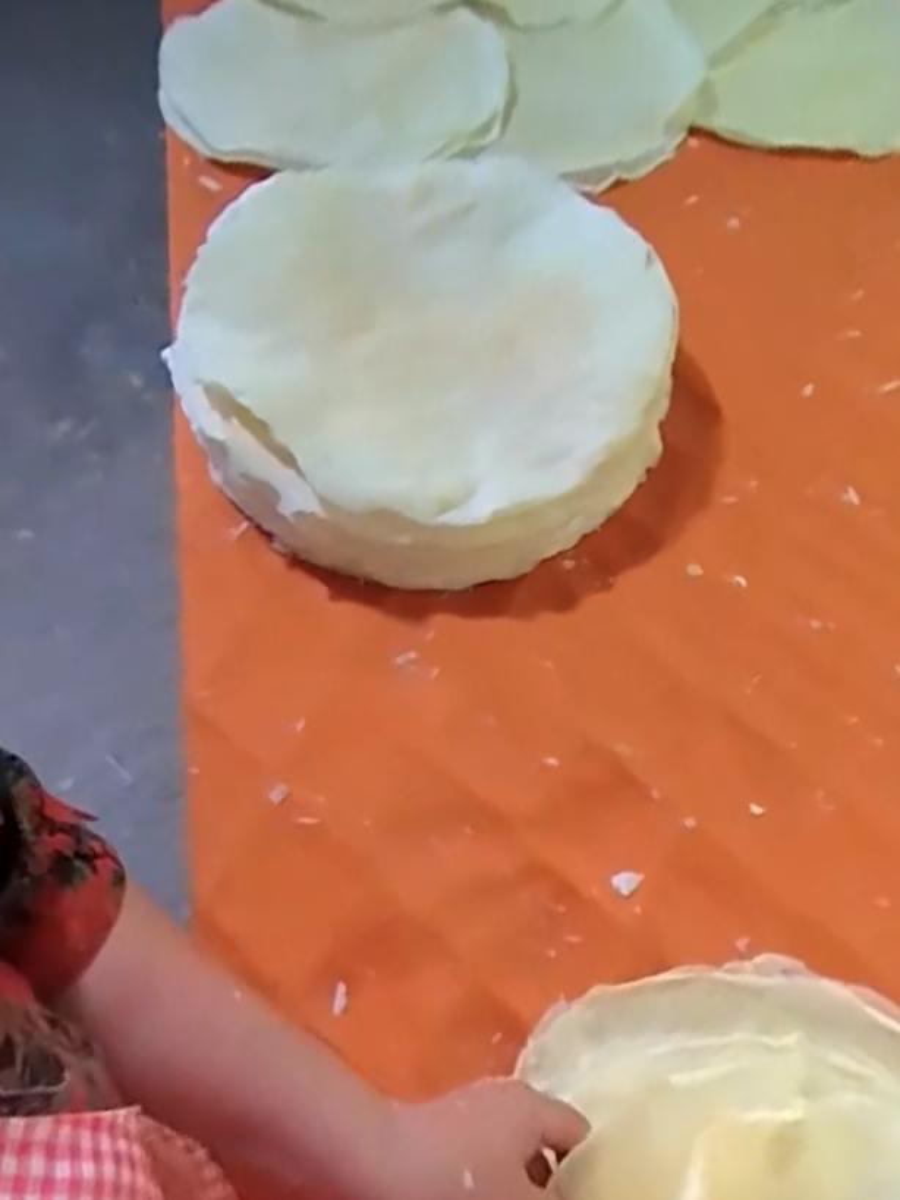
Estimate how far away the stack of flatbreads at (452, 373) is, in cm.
67.8
